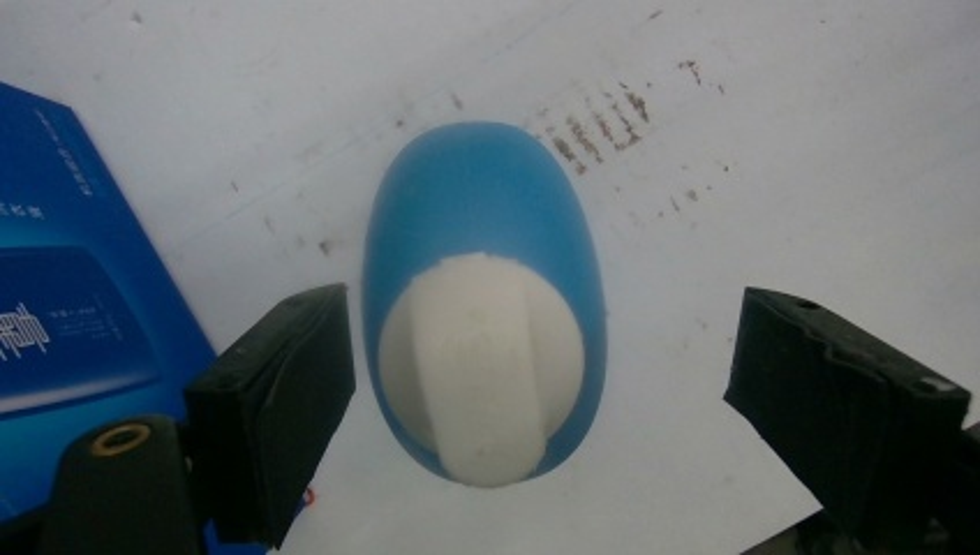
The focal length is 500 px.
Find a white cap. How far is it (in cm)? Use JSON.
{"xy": [479, 361], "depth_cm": 7.0}
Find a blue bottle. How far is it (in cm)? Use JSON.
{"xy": [486, 304], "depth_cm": 7.4}
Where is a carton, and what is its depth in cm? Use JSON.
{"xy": [72, 313], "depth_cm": 19.4}
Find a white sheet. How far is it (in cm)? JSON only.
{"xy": [812, 174], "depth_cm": 26.4}
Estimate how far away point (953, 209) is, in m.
0.27
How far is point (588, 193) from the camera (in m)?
0.27
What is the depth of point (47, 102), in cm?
24.8
